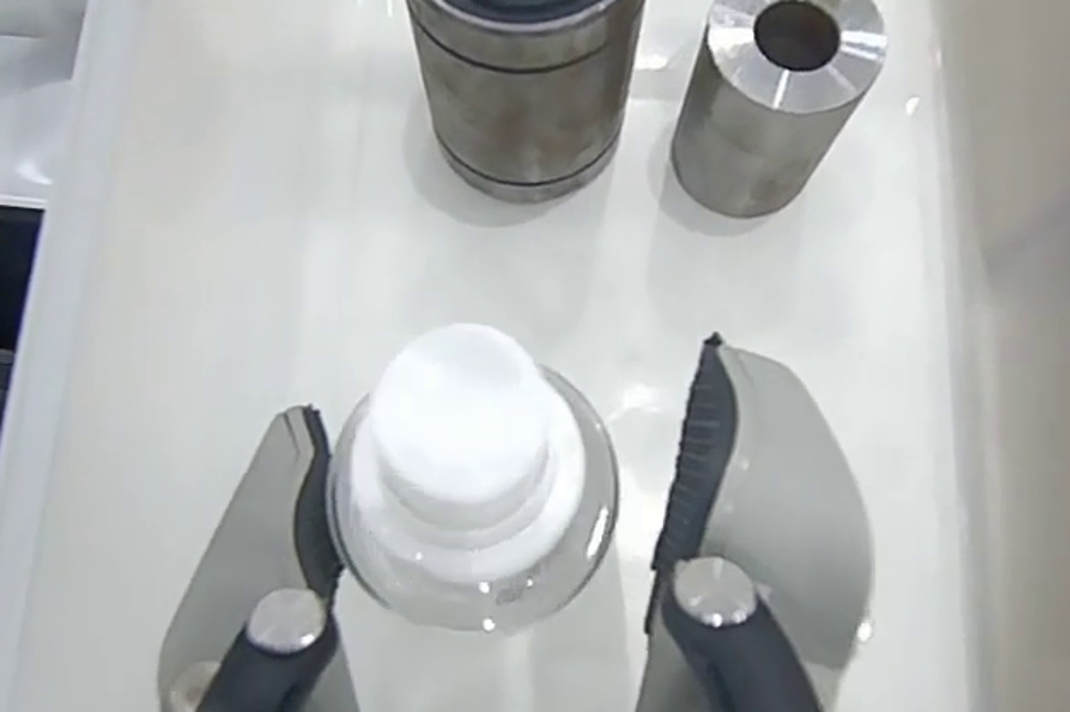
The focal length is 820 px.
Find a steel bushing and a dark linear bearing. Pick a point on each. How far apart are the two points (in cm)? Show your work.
Steel bushing: pixel (781, 89), depth ≈ 16.9 cm
Dark linear bearing: pixel (525, 31), depth ≈ 15.2 cm
Offset in the image plane ≈ 5.4 cm
Depth offset = 16.9 - 15.2 = 1.7 cm
Distance = sqrt(offset in the image plane^2 + depth offset^2) = sqrt(5.4^2 + 1.7^2) = 5.7 cm
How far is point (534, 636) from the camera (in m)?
0.199
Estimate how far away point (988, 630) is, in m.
0.193
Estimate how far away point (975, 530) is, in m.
0.199
